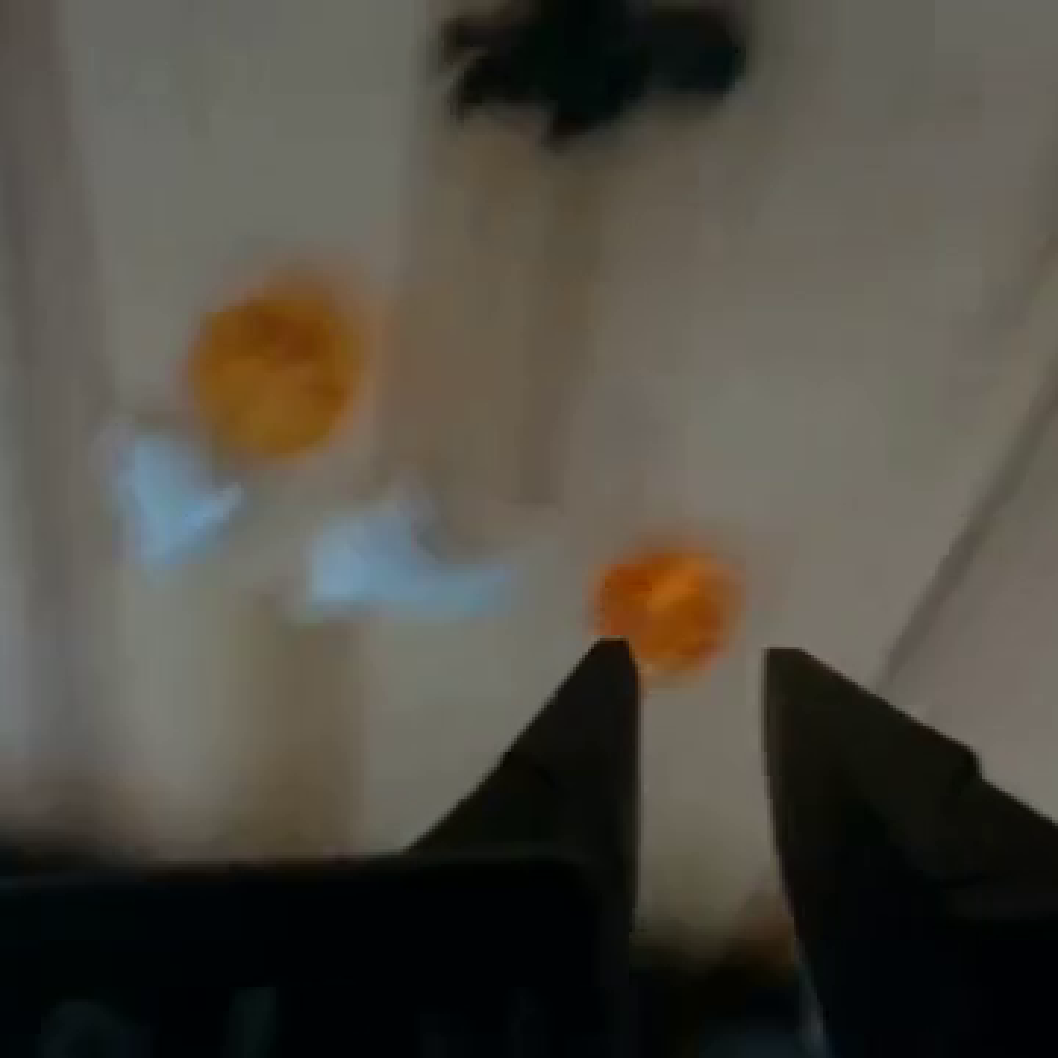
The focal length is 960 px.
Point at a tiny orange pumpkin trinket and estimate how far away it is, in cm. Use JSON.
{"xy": [277, 357], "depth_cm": 13.3}
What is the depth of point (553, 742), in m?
0.080
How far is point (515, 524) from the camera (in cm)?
15.1
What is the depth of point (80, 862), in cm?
21.9
